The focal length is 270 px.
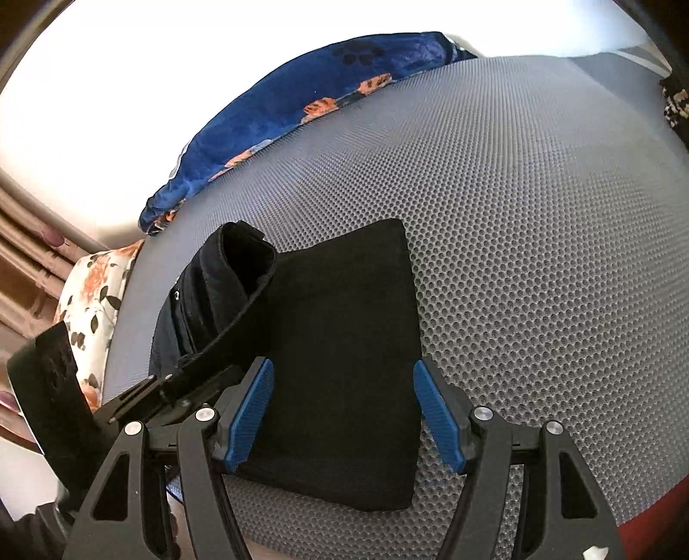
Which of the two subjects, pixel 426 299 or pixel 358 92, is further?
pixel 358 92

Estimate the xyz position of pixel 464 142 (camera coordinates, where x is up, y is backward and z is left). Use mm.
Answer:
(153, -218, -124)

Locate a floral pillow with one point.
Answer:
[95, 293]

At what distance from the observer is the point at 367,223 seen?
0.232 metres

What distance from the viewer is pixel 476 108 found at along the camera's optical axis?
231 mm

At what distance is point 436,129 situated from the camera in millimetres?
244

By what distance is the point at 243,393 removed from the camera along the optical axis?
0.087m

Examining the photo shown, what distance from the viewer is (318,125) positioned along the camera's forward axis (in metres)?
0.376

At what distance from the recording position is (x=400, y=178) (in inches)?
9.26

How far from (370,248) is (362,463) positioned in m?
0.150

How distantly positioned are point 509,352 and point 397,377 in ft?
0.233

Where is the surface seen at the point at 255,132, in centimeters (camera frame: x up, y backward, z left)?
(28.4, -39.0, 15.3)

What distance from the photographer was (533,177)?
0.167 m

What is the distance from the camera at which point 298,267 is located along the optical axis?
0.226 metres

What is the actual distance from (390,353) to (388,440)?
55mm

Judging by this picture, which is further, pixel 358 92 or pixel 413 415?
pixel 358 92

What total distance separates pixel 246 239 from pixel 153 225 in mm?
595

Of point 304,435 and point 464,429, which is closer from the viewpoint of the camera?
point 464,429
